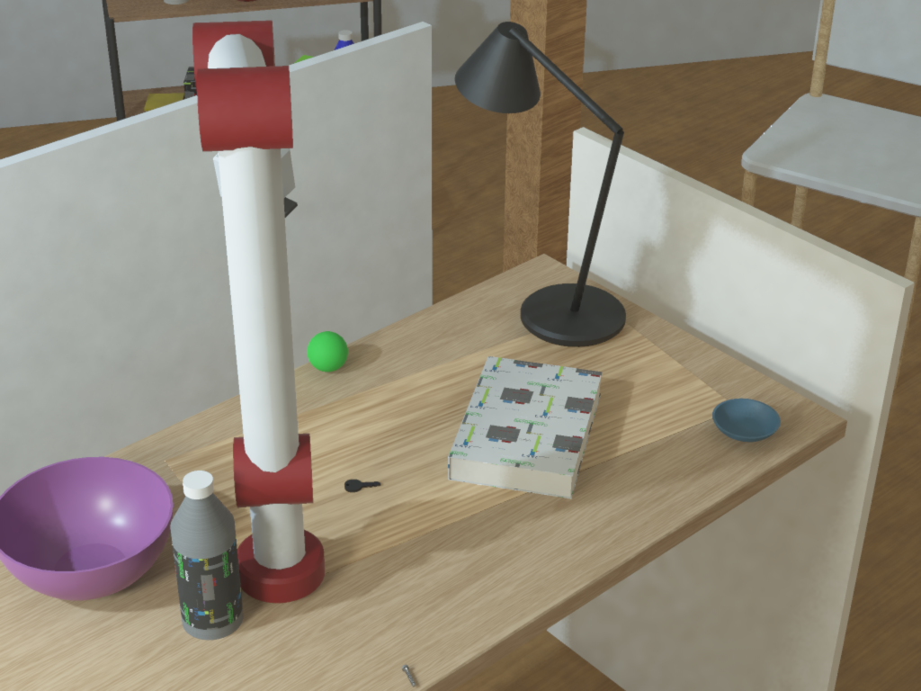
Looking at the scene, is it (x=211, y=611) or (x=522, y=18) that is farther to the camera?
(x=522, y=18)

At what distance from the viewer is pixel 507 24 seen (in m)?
2.065

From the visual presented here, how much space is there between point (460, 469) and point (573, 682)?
38.45 inches

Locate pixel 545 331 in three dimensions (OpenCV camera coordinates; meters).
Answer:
(0.115, -0.019, 2.138)

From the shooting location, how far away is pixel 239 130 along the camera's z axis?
1374 mm

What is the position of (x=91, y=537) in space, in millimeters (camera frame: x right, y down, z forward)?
(-421, 219, 1793)

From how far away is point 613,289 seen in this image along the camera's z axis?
7.717ft

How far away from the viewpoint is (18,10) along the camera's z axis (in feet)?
14.283

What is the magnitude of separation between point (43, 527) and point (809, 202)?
2851 millimetres

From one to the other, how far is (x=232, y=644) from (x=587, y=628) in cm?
118.5

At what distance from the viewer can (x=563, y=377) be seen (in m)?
2.015

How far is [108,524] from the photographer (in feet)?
5.906

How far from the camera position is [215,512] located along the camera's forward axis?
1.599 metres

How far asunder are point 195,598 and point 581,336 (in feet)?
2.342

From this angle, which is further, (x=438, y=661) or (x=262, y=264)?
(x=438, y=661)

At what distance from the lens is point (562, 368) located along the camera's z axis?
2.032 metres

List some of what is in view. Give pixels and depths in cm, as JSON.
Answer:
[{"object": "bowl", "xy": [746, 419], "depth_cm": 199.7}, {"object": "ball", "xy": [327, 351], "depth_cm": 204.9}]

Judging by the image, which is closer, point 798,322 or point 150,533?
point 150,533
